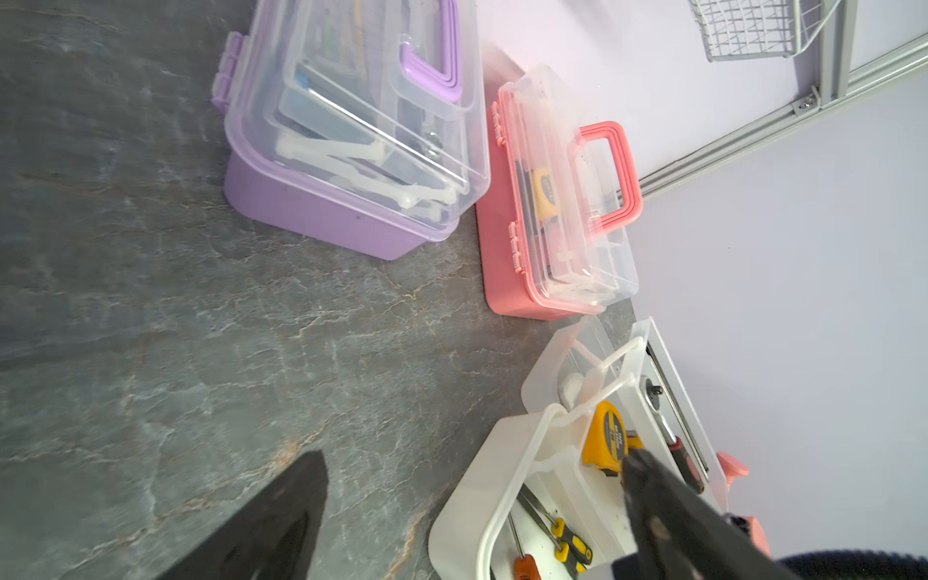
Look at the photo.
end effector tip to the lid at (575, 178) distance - 330 millimetres
